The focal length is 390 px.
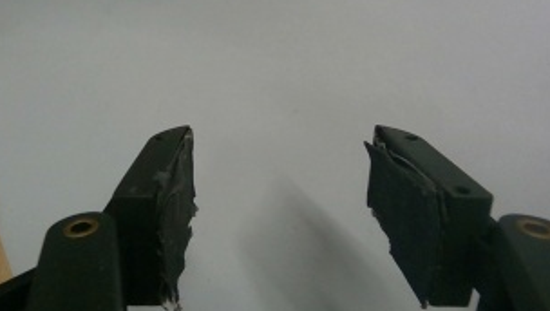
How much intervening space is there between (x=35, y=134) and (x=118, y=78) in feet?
0.142

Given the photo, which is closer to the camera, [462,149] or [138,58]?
[462,149]

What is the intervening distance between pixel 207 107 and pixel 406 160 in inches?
3.94

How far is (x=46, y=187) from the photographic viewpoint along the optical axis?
14.1cm

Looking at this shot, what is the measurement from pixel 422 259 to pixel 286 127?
90 mm

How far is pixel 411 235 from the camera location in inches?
3.13

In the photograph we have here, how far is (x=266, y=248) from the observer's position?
0.417 feet

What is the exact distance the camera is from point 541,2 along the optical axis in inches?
8.03

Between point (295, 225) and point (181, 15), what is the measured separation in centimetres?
13.6

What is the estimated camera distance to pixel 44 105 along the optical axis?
16.7cm

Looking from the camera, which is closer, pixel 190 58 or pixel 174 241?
pixel 174 241

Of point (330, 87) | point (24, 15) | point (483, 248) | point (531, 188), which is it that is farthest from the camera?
point (24, 15)

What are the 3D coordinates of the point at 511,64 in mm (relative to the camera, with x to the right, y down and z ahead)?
(103, -40, 176)

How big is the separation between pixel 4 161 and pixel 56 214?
37 millimetres

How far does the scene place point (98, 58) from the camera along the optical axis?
0.186m

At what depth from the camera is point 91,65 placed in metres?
0.182

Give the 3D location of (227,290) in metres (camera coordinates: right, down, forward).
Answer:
(-0.015, 0.040, 0.119)

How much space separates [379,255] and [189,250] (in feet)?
0.195

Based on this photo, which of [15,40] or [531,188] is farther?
[15,40]

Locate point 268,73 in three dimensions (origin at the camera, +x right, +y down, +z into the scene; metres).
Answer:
(-0.003, -0.037, 0.176)

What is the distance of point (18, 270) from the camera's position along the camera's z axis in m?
0.110

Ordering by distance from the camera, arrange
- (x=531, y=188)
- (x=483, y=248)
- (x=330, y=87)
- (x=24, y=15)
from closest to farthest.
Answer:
(x=483, y=248) → (x=531, y=188) → (x=330, y=87) → (x=24, y=15)

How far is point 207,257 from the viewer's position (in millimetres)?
125
